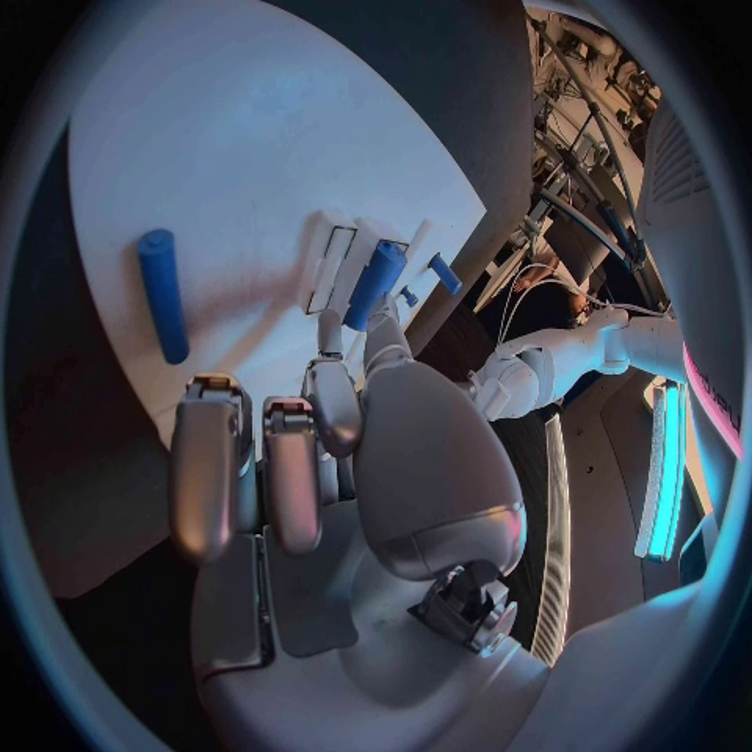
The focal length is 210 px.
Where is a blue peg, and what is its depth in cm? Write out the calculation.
Pixel: (376, 282)
Endpoints: (361, 277), (388, 292)
Size in pixels = sqrt((388 - 361)**2 + (292 - 277)**2) = 31 px
Physical size ~ 2.1 cm
Distance from the camera = focal length * physical size / size in pixels = 210 * 2.1 / 31 = 14.2 cm
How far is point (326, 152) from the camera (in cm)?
7.7
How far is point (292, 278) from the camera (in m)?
0.120
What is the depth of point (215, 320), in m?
0.097
